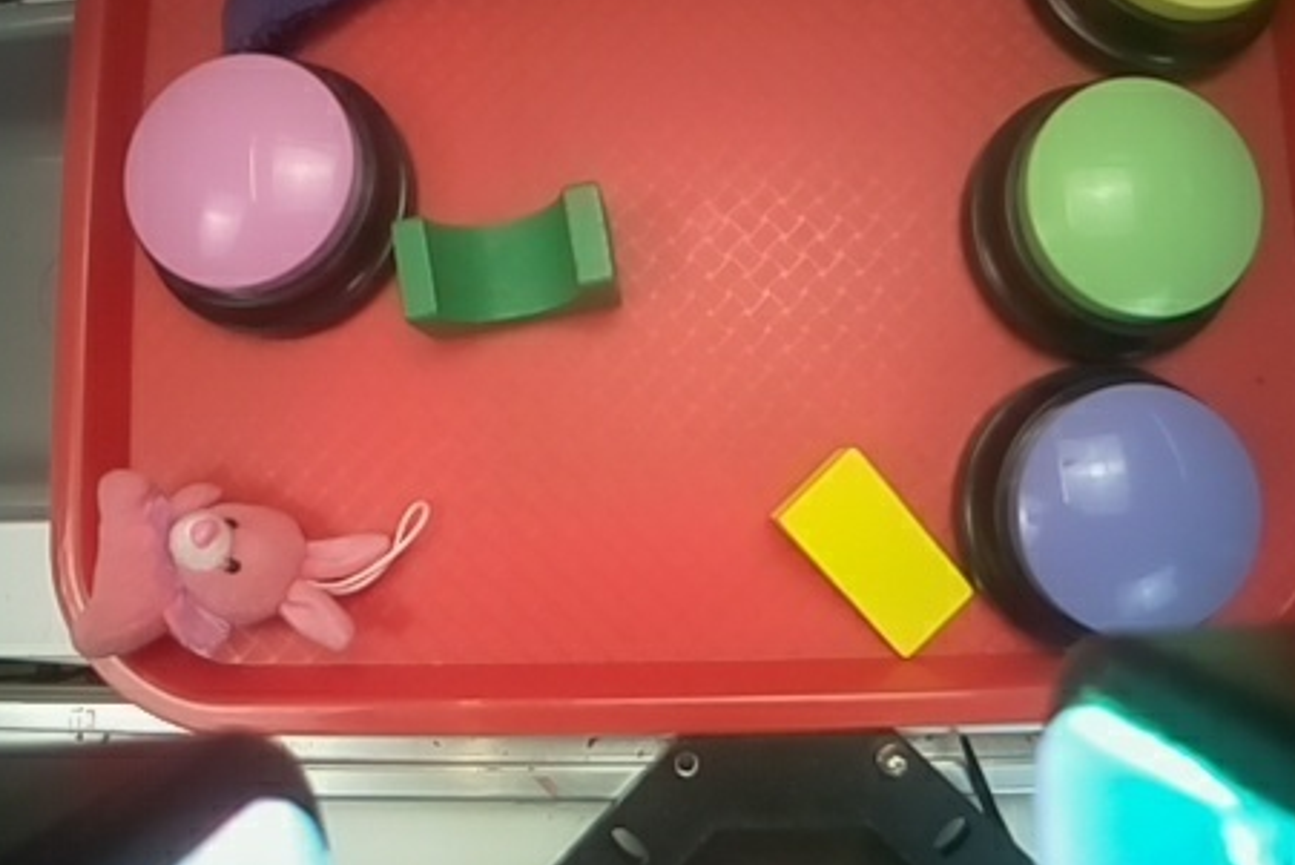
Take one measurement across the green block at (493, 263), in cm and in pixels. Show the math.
Physical size ≈ 6.0 cm
Edges: (397, 281), (609, 243)
Size in pixels = √((609 - 397)² + (281 - 243)²) = 215 px
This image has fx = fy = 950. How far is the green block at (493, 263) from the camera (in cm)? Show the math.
Depth = focal length × physical size / size in pixels = 950 × 6.0 / 215 = 26.5 cm
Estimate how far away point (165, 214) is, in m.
0.263
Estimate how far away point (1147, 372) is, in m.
0.293
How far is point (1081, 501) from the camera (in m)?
0.262
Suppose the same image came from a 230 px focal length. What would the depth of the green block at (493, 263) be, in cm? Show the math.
Depth = focal length × physical size / size in pixels = 230 × 6.0 / 215 = 6.4 cm
